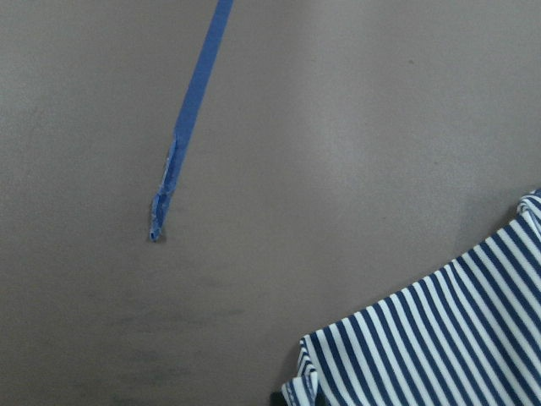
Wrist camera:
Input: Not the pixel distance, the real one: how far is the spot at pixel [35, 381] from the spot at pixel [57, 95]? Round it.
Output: That's roughly 0.15 metres.
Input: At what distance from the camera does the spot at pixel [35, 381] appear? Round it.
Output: Somewhere near 0.16 metres.
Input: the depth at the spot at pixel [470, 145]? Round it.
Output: About 0.22 metres from the camera.
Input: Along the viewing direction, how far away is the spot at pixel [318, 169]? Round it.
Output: About 0.21 metres from the camera.
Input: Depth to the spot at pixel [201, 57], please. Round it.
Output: The camera is 0.23 metres from the spot at pixel [201, 57].
